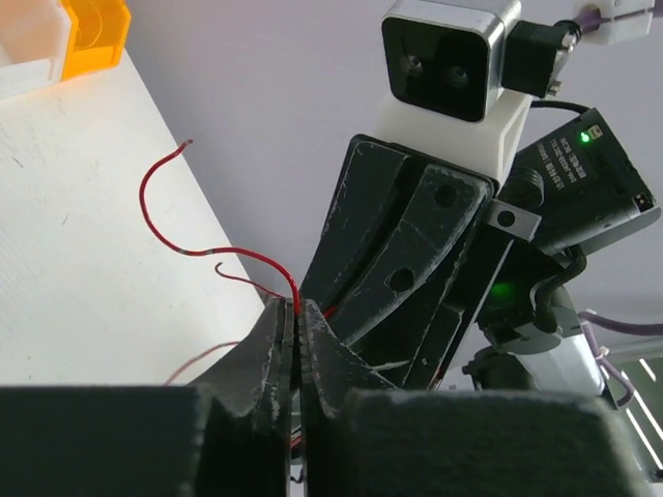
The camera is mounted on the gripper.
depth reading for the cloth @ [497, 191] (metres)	Can't see any cloth
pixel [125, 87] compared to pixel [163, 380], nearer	pixel [163, 380]
